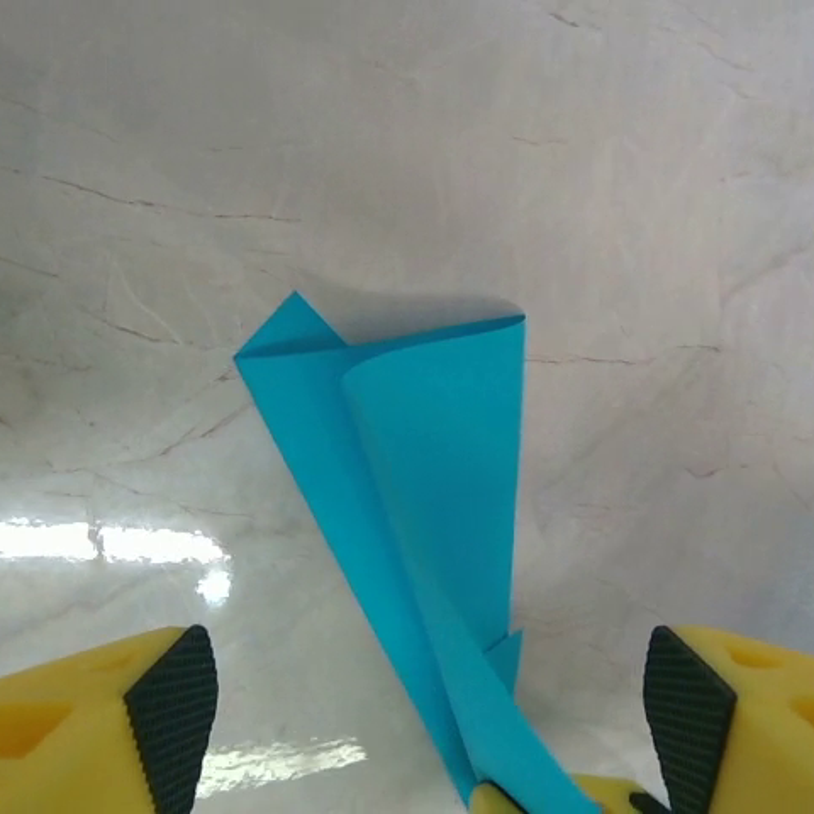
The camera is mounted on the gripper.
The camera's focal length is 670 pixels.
How far in front of the end effector tip, along its axis, is the teal paper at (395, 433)?
Approximately 7.5 cm.
Is the arm lined up on the teal paper, give or take 2 cm? (yes/no)
Yes.
